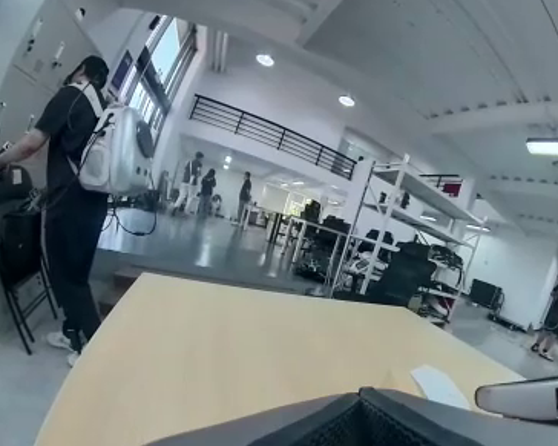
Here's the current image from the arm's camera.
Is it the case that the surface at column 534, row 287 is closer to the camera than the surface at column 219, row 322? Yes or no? no
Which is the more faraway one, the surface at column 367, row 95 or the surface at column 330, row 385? the surface at column 367, row 95
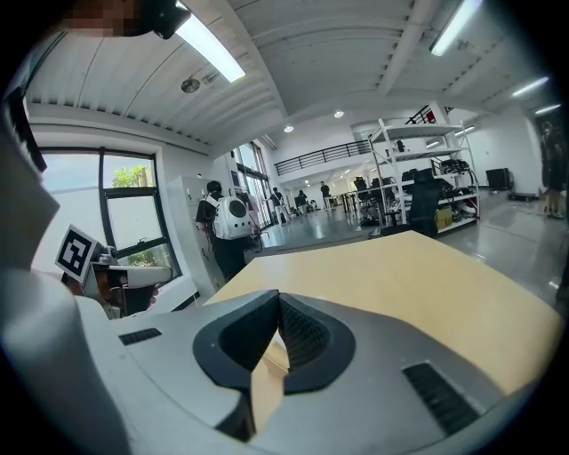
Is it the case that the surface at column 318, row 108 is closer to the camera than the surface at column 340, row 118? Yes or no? yes
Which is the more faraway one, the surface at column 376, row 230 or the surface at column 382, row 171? the surface at column 382, row 171
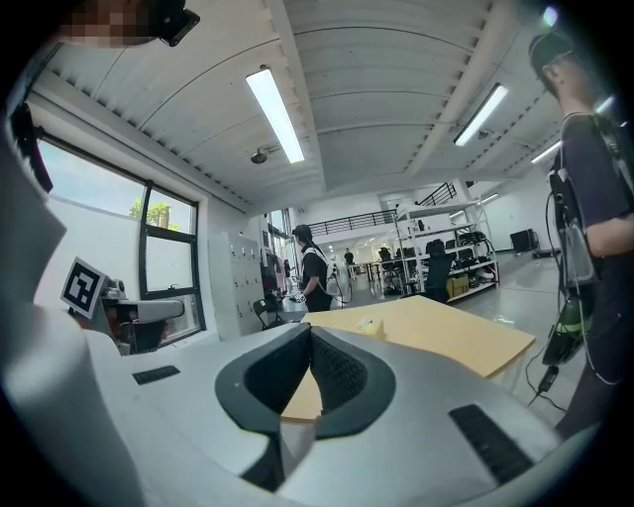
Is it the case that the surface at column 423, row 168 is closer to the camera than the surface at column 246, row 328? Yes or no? no
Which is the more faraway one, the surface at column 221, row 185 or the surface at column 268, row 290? the surface at column 268, row 290
